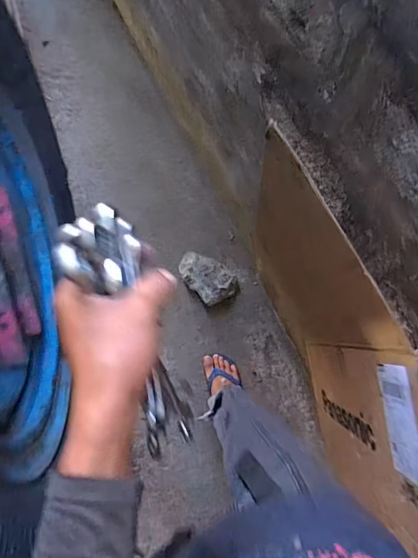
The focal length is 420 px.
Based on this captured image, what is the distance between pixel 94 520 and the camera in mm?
256

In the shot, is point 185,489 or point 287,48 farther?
point 185,489

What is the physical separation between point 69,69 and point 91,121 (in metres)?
0.282

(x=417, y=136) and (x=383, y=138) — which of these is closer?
(x=417, y=136)

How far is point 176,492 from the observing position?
1.226 metres

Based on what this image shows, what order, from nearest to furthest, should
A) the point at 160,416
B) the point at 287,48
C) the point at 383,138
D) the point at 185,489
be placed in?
the point at 160,416 → the point at 383,138 → the point at 287,48 → the point at 185,489

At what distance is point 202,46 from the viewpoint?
0.989 metres

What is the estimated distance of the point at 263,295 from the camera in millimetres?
1376

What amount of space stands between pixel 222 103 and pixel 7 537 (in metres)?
0.969

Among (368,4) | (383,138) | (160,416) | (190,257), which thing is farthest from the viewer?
(190,257)

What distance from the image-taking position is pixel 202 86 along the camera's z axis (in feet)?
3.685

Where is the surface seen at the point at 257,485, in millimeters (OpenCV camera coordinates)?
(66, 279, 563)

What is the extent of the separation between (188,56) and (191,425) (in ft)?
3.486

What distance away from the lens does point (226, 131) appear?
42.54 inches

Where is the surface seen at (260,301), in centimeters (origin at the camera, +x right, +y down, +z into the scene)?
(17.2, 7.5, 137.5)

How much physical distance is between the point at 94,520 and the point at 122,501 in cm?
2.0

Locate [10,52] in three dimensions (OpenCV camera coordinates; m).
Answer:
(-0.227, -0.259, 0.474)

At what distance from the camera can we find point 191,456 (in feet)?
4.121

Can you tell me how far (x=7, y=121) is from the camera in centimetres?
49.5

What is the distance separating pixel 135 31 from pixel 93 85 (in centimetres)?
27.2

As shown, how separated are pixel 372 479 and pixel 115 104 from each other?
1.609 m

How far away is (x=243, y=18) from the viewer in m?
0.707

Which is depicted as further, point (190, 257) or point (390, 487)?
point (190, 257)
